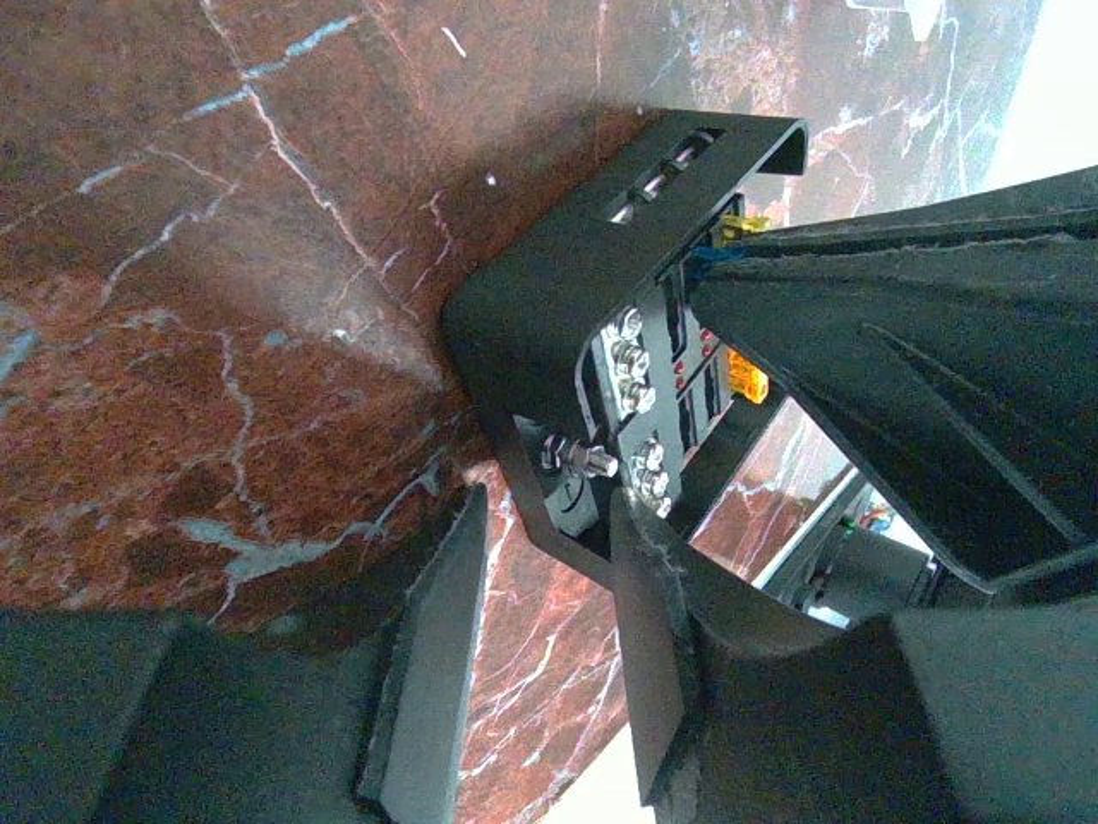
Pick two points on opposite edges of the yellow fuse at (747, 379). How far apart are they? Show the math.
Physical size ≈ 1.3 cm
Opposite edges: (729, 366), (766, 394)
Size in pixels = √((766 - 729)² + (394 - 366)²) = 46 px
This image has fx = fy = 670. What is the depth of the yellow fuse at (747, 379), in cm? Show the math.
Distance from the camera = focal length · physical size / size in pixels = 670 · 1.3 / 46 = 18.9 cm
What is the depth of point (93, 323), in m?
0.08
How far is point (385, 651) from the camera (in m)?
0.07
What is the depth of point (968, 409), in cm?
11.2
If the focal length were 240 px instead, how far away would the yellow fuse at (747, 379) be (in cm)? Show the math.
Distance from the camera = focal length · physical size / size in pixels = 240 · 1.3 / 46 = 6.8 cm
